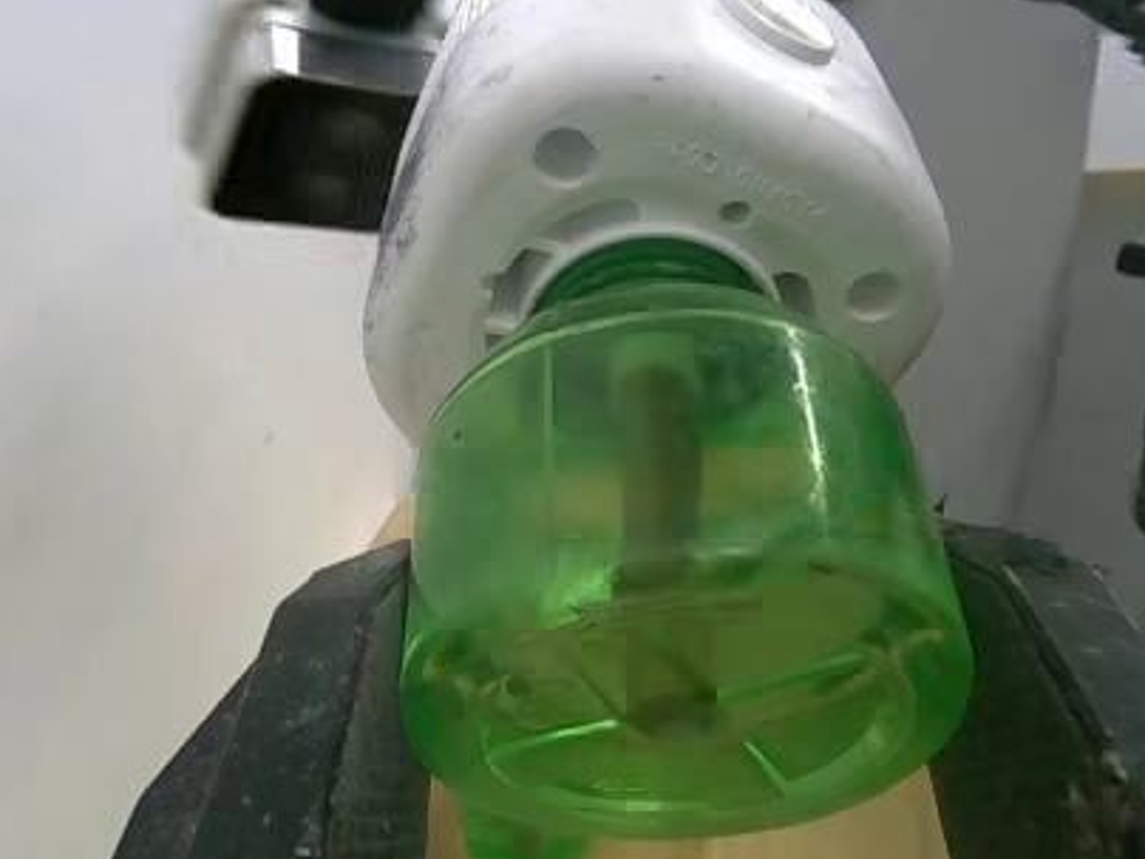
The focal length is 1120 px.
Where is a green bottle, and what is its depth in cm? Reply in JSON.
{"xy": [678, 593], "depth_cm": 7.5}
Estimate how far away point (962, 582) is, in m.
0.087
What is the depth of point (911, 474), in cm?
8.5
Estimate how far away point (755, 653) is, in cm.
8.0
